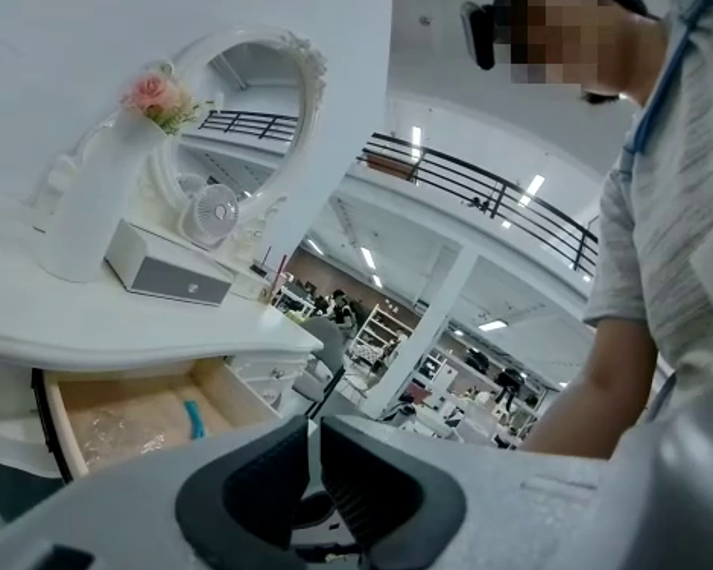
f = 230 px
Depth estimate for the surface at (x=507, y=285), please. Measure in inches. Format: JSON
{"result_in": 118.7}
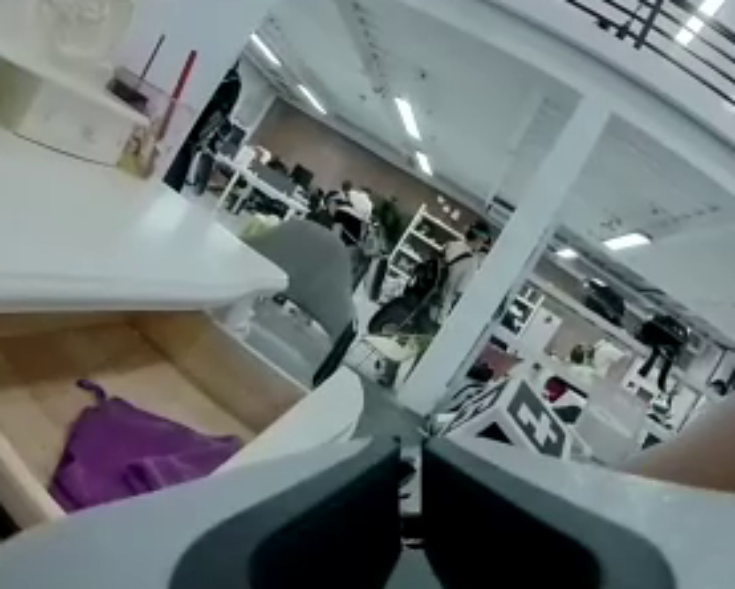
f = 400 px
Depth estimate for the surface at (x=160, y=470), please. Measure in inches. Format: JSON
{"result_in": 12.5}
